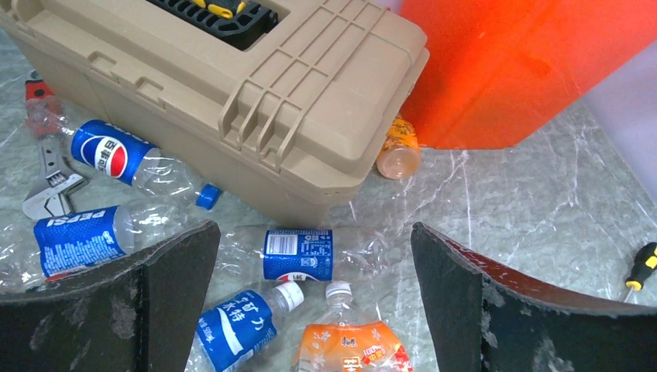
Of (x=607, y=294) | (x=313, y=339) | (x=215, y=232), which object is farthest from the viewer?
(x=607, y=294)

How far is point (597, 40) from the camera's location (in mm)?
392

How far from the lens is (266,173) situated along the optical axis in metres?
0.294

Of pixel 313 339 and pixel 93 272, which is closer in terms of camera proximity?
pixel 93 272

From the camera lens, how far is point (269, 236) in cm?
37.8

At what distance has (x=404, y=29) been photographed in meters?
0.351

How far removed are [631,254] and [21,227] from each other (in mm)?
867

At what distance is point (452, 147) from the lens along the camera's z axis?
57.5cm

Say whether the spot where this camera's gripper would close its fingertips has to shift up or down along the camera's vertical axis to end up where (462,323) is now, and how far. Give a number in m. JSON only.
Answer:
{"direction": "down", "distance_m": 0.021}

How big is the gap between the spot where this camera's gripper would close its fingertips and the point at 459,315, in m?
0.072

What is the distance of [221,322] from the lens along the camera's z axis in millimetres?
320

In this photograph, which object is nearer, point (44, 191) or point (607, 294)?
point (44, 191)

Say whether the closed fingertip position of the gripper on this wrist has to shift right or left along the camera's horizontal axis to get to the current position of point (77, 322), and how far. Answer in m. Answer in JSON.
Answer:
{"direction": "left", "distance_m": 0.043}

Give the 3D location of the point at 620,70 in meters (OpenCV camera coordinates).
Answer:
(0.633, -0.253, 0.714)

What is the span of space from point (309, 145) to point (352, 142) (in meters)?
0.035

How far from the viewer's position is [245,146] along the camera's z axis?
275 millimetres

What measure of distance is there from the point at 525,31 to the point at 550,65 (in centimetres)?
8.7

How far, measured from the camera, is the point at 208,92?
0.278 meters

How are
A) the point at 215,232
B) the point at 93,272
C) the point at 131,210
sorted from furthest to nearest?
the point at 131,210 → the point at 215,232 → the point at 93,272

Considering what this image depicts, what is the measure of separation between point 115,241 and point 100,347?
325 millimetres

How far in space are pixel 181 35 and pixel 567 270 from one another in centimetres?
60.0

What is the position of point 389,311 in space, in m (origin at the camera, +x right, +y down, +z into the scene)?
(0.078, 0.156, 0.421)

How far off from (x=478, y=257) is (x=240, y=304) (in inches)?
11.25

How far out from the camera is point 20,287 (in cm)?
34.1

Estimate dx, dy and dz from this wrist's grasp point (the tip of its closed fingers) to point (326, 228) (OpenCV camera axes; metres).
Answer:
(0.005, 0.037, 0.309)

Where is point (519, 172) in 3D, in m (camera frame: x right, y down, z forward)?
(0.341, -0.028, 0.591)
